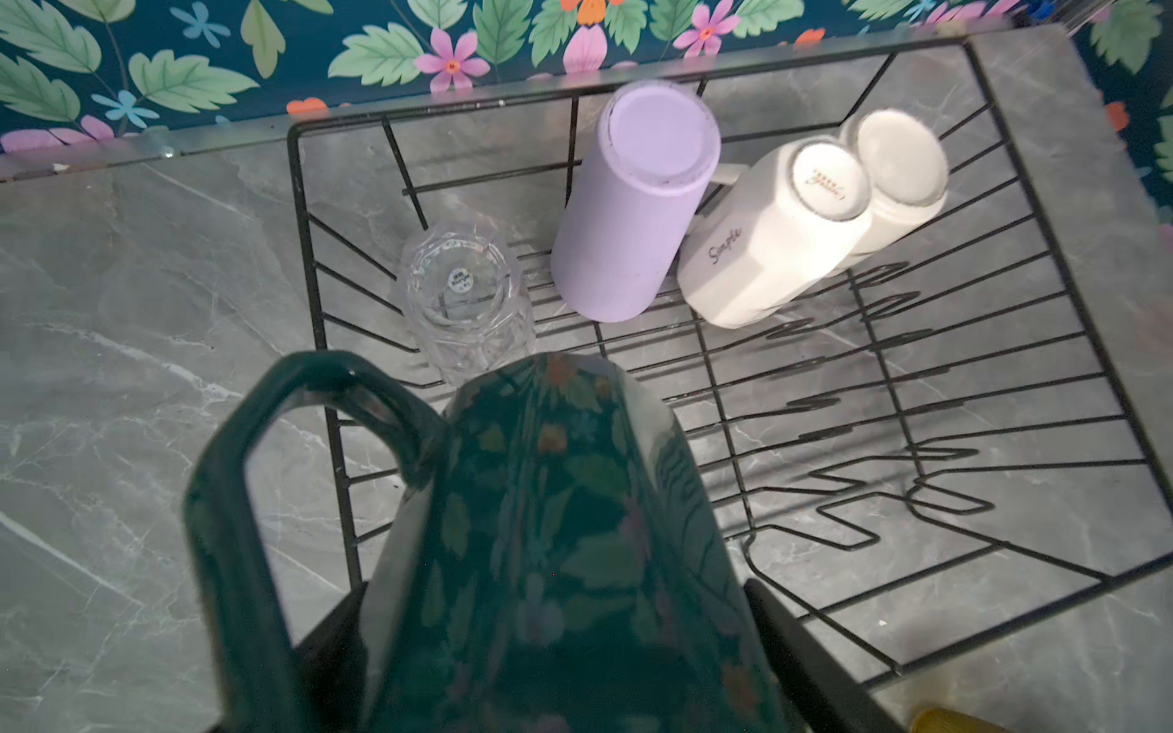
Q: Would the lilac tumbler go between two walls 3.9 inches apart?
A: Yes
